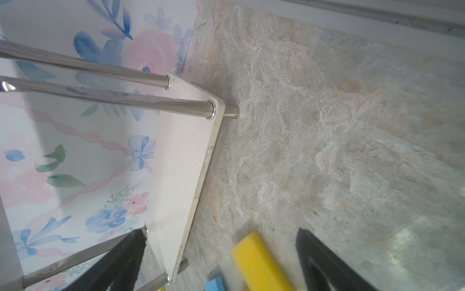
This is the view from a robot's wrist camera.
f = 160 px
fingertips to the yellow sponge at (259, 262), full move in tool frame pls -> right: 6.9 cm, then down: 20.3 cm, then forward: 10.2 cm
